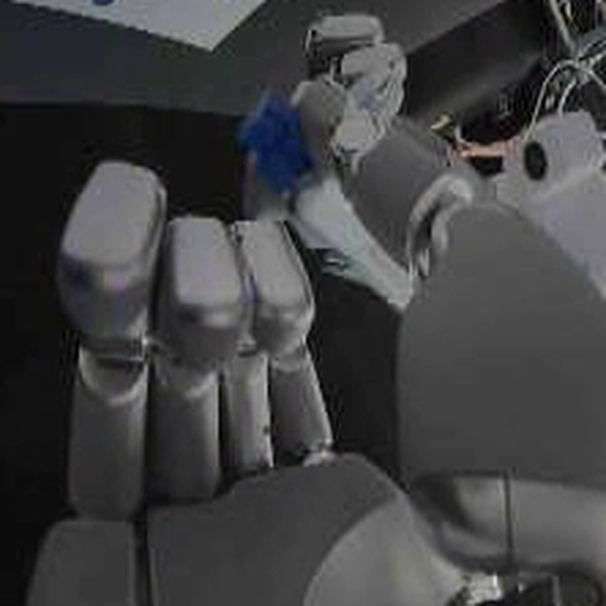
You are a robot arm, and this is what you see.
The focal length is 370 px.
Looking at this photo, would you say the point at x=230, y=55 is nearer to the camera than the point at x=170, y=34? (yes/no) Answer: No.
Looking at this photo, would you say the point at x=34, y=83 is nearer to the camera than the point at x=42, y=12? (yes/no) Answer: No.
Looking at this photo, would you say the point at x=435, y=12 is nearer to the camera than the point at x=75, y=1? (yes/no) Answer: No.
